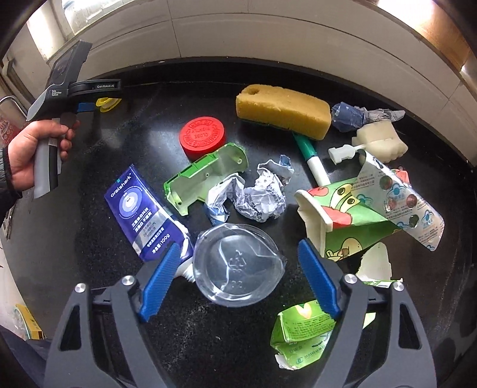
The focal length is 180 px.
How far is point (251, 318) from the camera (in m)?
0.13
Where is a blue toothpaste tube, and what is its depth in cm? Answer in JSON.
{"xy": [143, 209], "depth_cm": 15.4}
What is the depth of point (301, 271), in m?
0.14
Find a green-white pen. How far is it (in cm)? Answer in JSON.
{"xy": [313, 161], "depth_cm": 17.2}
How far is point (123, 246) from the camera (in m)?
0.16
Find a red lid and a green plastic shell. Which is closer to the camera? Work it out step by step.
Red lid: pixel (202, 136), depth ≈ 18.2 cm
Green plastic shell: pixel (209, 176), depth ≈ 16.1 cm
Compare the depths: 16.1 < 18.2
Closer: green plastic shell
